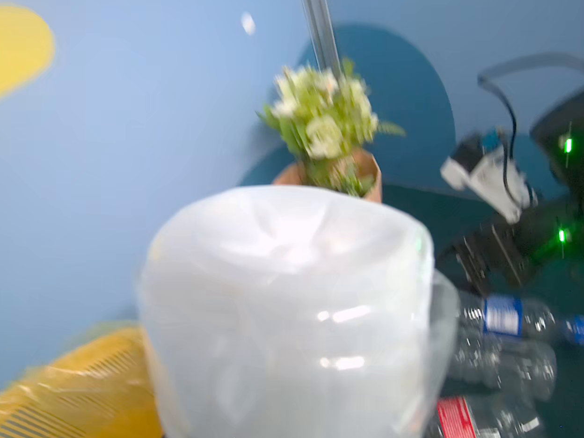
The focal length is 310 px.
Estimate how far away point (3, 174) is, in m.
0.377
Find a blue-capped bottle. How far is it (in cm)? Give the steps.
Position in the image: (513, 315)
Edges: (523, 337), (529, 297)
Apparent size = sqrt((529 - 523)^2 + (337 - 297)^2) = 40 px
Real size: about 5.3 cm
Distance = focal length * real size / apparent size = 310 * 5.3 / 40 = 41.1 cm
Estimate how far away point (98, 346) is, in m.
0.275
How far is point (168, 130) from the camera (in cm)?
49.6
